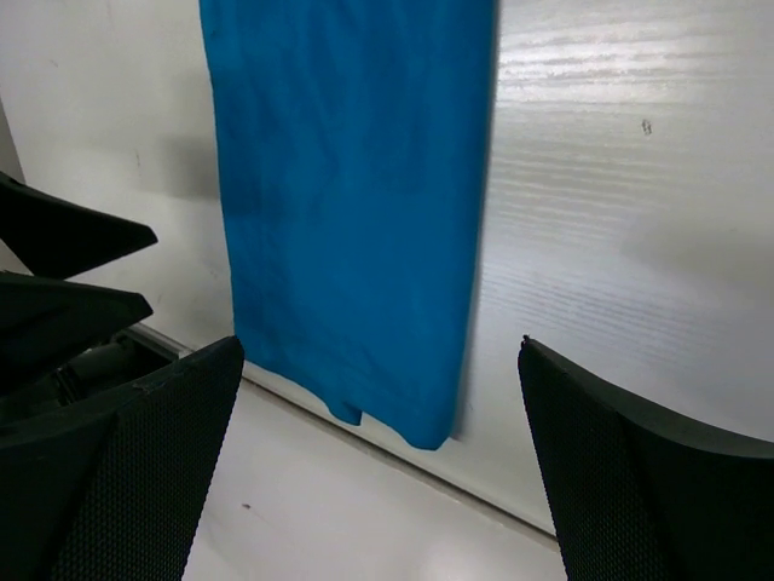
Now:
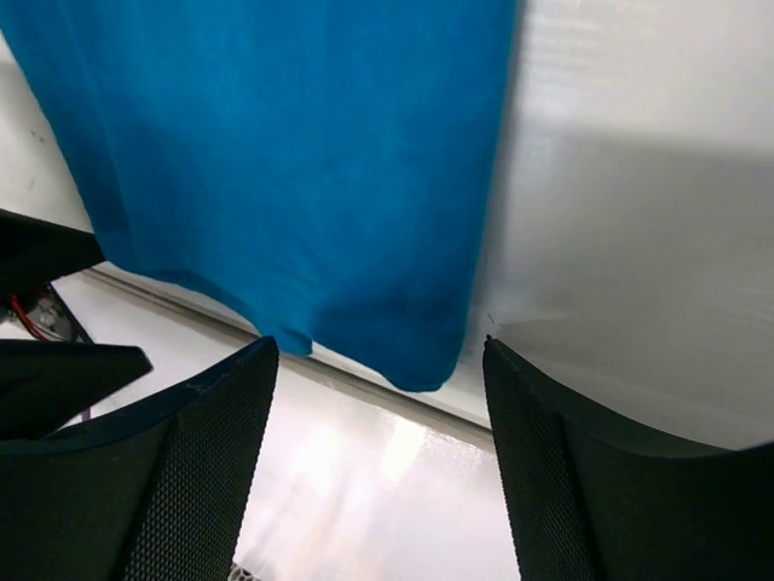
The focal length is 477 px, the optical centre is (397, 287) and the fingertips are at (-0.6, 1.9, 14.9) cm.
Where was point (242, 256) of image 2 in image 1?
[326, 354]
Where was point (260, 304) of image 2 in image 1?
[331, 387]
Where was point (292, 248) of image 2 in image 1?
[358, 351]
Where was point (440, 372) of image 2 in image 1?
[440, 432]
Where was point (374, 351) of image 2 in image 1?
[397, 415]
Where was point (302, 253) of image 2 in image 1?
[365, 355]
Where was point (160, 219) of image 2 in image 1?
[281, 328]
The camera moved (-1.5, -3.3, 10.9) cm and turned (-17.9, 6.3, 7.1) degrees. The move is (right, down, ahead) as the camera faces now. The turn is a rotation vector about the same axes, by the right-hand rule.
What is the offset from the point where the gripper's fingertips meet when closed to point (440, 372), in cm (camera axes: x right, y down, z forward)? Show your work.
Same point in image 1: (440, 432)
Lens distortion: small
Without the rotation = (440, 432) rotated by (17.9, -6.3, -7.1) degrees = (394, 276)
Shift in y = 276 − 372 = -96 px
Pixels from centre = 276 − 287 = -11 px
Depth = (focal length × move down − pixels from centre × move ahead) / shift = (477 × (-3.3) − (-11) × 10.9) / (-96) = (-1574.1 − (-119.9)) / (-96) = -1454.2 / (-96) = 15.1 cm
Right of the camera = (x − centre x) × depth / focal length = (440 − 397) × 15.1 / 477 = 1.4 cm
Down from the camera = (y − centre y) × depth / focal length = (372 − 287) × 15.1 / 477 = 2.7 cm
Offset = (right, down, depth) − fingertips = (1.4, 2.7, 15.1) − (-0.6, 1.9, 14.9) = (2.0, 0.8, 0.2) cm
Between the fingers? yes
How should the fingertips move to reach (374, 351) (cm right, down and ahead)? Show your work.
Same point in image 1: (397, 415)
Lens distortion: small
Without the rotation = (397, 415) rotated by (17.9, -6.3, -7.1) degrees = (351, 266)
Shift in y = 266 − 351 = -85 px
Pixels from centre = 266 − 287 = -21 px
Depth = (focal length × move down − pixels from centre × move ahead) / shift = (477 × (-3.3) − (-21) × 10.9) / (-85) = (-1574.1 − (-228.9)) / (-85) = -1345.2 / (-85) = 15.8 cm
Right of the camera = (x − centre x) × depth / focal length = (374 − 397) × 15.8 / 477 = -0.8 cm
Down from the camera = (y − centre y) × depth / focal length = (351 − 287) × 15.8 / 477 = 2.1 cm
Offset = (right, down, depth) − fingertips = (-0.8, 2.1, 15.8) − (-0.6, 1.9, 14.9) = (-0.2, 0.2, 0.9) cm
Between the fingers? yes
